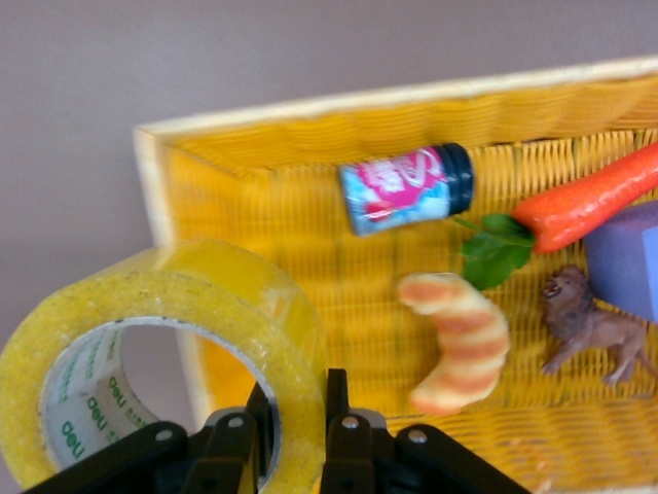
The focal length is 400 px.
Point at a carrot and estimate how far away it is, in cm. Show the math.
Position in the image: (560, 215)
Endpoints: (583, 177), (603, 222)
Size in the image = sqrt((603 - 583)**2 + (222 - 177)**2) = 49 px
Actual size ~ 3.2 cm
Depth = focal length * actual size / size in the image = 400 * 3.2 / 49 = 26.1 cm
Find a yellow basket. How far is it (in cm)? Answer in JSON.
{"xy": [245, 177], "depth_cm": 29.2}
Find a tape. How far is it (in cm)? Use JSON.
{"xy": [69, 403], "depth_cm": 13.3}
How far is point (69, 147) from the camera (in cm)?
29.2
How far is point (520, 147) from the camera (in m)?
0.280
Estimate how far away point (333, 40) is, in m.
0.272
